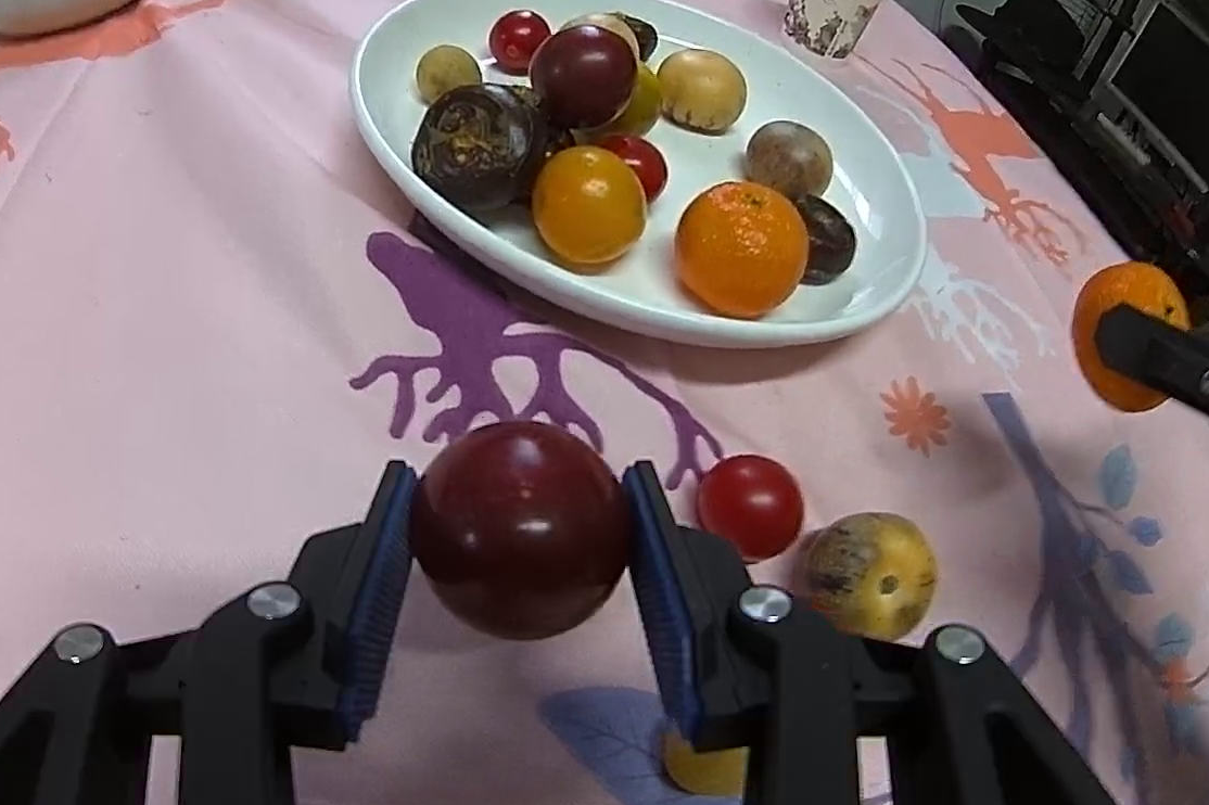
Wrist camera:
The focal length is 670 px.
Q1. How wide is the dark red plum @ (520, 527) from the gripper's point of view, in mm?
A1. 35

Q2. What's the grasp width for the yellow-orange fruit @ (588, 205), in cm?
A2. 3.7

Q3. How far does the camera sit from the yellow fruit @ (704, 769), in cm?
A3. 12.0

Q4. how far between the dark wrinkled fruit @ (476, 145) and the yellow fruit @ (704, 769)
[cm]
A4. 18.8

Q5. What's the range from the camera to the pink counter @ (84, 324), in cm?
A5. 17.8

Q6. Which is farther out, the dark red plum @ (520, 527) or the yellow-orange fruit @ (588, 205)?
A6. yellow-orange fruit

